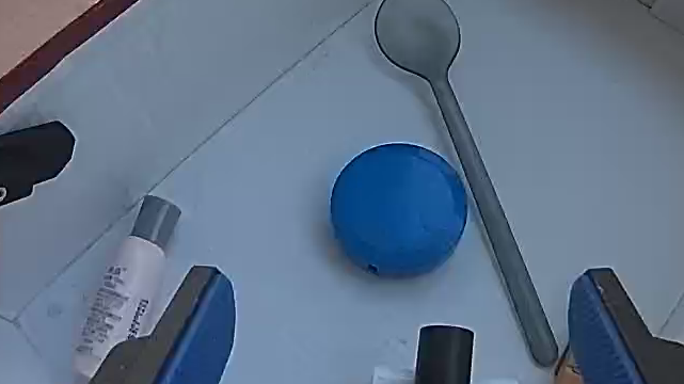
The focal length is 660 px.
> Would a left-to-right scan of this photo reach the blue round lid before the small bottle near (x=126, y=304)?
a: yes b: no
b
> If the image is covered over from the bottom upward, is the small bottle near (x=126, y=304) hidden before the blue round lid?
a: no b: yes
b
> From the point of view of a person staring straight into this camera, is the small bottle near (x=126, y=304) toward their left or right?
a: left b: right
b
> Tearing strips off a print of this image starting at its bottom, which of the small bottle near (x=126, y=304) or the blue round lid is torn away first?
a: the blue round lid b: the small bottle
b
> If this image were split down the middle into two tiles, which tile would hold the black cylinder near (x=446, y=348), left or right?
a: left b: right
b
